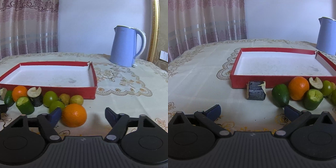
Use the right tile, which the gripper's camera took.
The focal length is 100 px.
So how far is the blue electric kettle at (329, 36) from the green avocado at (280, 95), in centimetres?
54.4 cm.
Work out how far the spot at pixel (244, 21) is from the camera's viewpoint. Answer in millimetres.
1133 mm.
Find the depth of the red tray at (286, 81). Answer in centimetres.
18.5 cm.
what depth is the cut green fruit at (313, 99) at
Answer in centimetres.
13.6 cm.
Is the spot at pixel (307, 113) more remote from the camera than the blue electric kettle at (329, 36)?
No.
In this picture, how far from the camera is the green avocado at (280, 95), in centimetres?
15.5 cm.
